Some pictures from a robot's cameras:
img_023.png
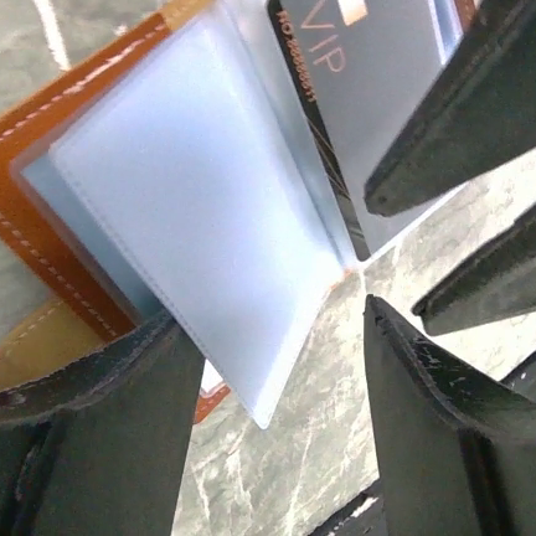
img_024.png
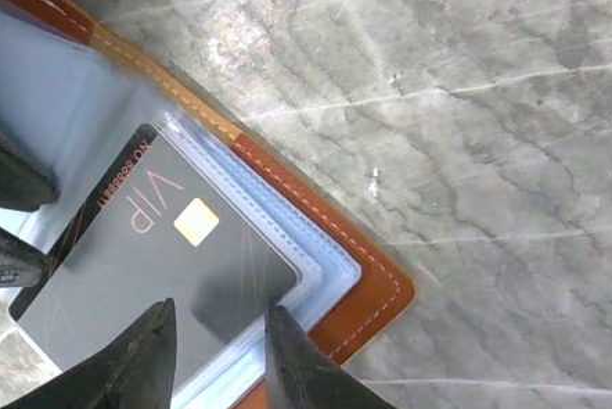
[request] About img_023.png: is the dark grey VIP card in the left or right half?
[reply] right
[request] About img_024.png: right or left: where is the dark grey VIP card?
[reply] left
